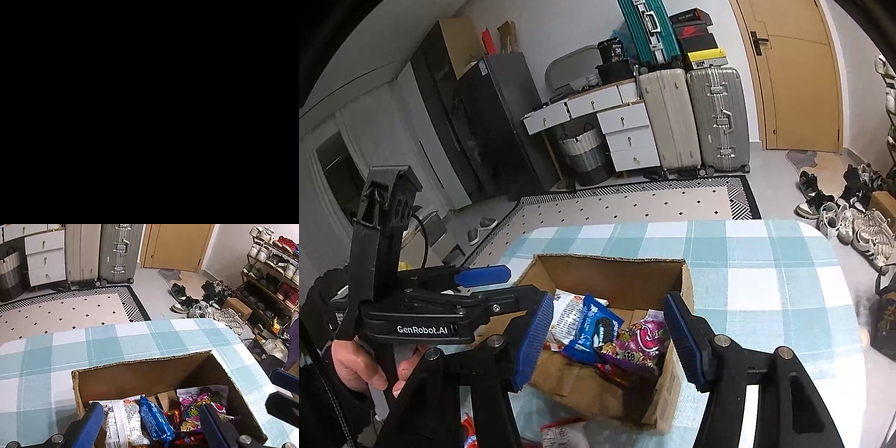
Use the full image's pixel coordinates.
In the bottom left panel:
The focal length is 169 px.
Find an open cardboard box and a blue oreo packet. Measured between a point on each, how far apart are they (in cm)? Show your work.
Open cardboard box: pixel (145, 375), depth ≈ 23.1 cm
Blue oreo packet: pixel (156, 422), depth ≈ 20.5 cm
Difference across the image ≈ 6.0 cm
Depth difference = 23.1 - 20.5 = 2.6 cm
Distance = √(difference across the image² + depth difference²) = √(6.0² + 2.6²) = 6.5 cm
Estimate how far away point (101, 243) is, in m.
1.118
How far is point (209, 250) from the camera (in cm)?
200.2
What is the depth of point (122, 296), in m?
1.347
